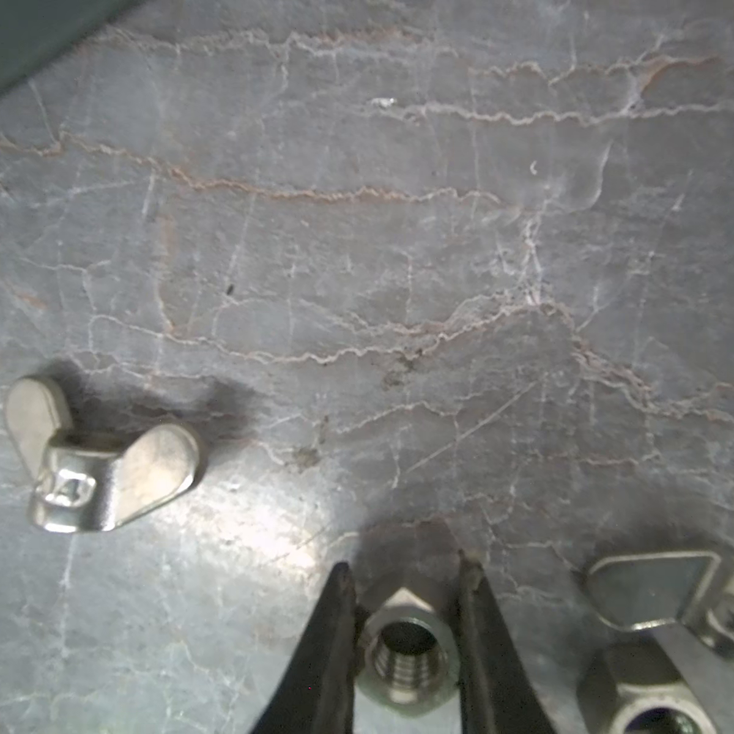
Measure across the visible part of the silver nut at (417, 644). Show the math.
Real size ≈ 1.7 cm
Edge pixels: (358, 641), (457, 647)
Apparent size = √((457 - 358)² + (647 - 641)²) = 99 px
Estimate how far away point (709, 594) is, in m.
0.085
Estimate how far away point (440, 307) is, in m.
0.096
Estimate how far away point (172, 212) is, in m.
0.099
